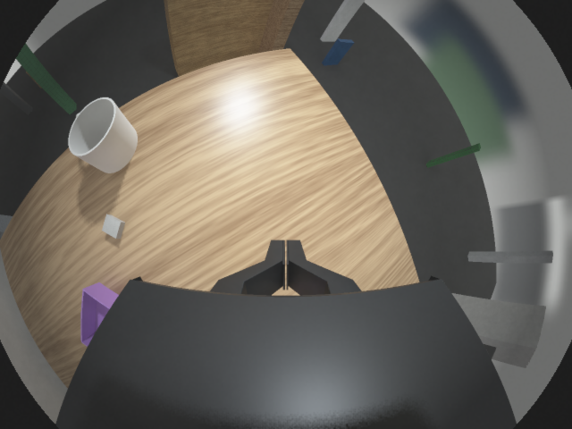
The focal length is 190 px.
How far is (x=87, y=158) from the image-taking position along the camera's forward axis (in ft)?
0.50

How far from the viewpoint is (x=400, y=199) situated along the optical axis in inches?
58.76

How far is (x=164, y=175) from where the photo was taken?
0.818 ft

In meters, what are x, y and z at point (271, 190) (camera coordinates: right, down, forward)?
(-0.023, -0.036, 0.295)

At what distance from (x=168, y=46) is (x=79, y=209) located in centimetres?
181.5

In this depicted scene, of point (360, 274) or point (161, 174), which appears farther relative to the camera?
point (360, 274)

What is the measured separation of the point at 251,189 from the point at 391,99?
217.4 cm

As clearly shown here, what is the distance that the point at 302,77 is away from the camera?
0.34 m

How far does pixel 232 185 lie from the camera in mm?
279

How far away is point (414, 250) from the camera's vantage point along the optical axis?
150.2 centimetres

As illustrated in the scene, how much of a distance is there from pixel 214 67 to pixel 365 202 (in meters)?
0.40

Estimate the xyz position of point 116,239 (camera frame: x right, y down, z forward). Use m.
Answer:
(-0.260, 0.039, 0.217)

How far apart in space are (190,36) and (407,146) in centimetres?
204.6

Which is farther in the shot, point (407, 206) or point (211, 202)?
point (407, 206)

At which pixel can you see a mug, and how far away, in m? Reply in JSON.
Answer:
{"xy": [94, 130], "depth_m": 0.183}

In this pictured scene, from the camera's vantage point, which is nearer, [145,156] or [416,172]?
[145,156]

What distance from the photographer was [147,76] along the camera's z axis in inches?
37.86

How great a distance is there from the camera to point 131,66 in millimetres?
914

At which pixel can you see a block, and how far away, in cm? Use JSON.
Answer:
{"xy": [113, 226], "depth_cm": 20.6}
